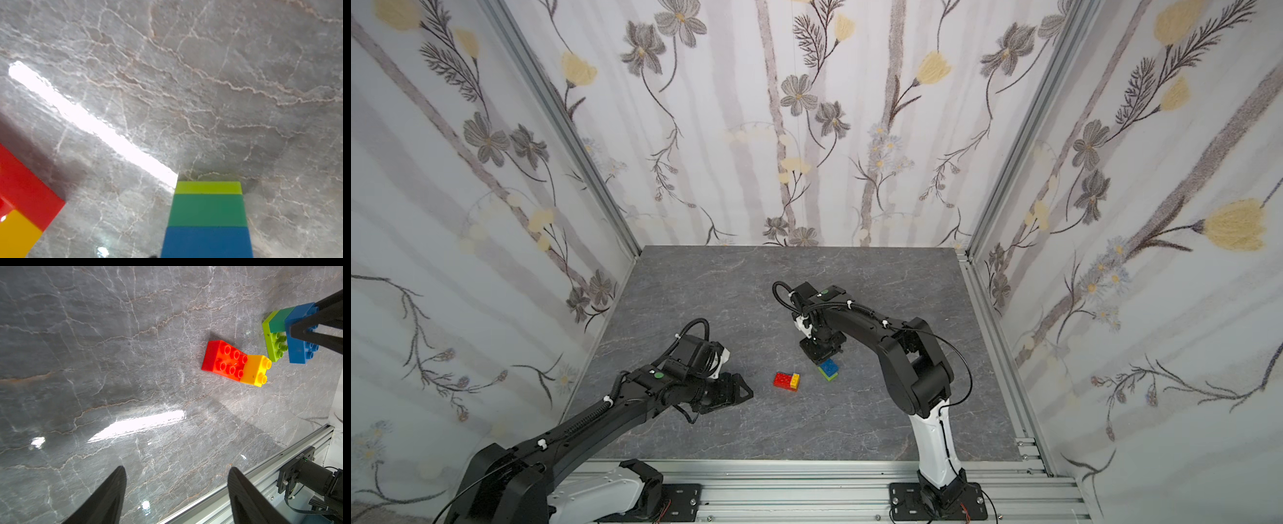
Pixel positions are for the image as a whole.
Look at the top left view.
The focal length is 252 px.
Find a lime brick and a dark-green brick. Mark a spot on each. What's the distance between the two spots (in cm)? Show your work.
Lime brick: at (208, 187), depth ≈ 11.8 cm
Dark-green brick: at (206, 211), depth ≈ 10.4 cm
Difference across the image ≈ 0.6 cm
Depth difference = 11.8 - 10.4 = 1.4 cm
Straight-line distance = sqrt(difference across the image^2 + depth difference^2) = sqrt(0.6^2 + 1.4^2) = 1.5 cm
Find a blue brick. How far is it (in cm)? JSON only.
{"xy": [206, 248], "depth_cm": 8.8}
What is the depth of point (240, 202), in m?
0.110
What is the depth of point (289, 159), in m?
0.119
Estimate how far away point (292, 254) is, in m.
0.140
